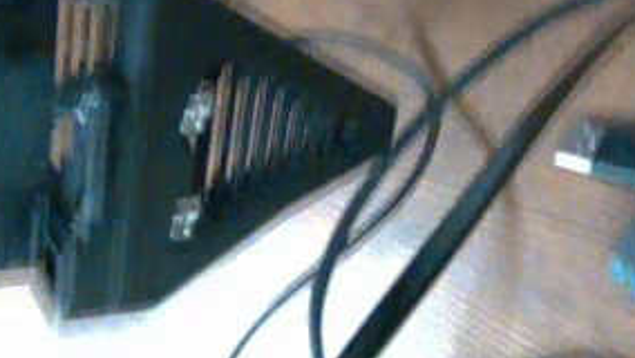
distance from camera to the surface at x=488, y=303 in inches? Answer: 9.2
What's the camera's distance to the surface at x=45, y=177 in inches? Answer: 5.5
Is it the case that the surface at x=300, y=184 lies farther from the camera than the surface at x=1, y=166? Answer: Yes
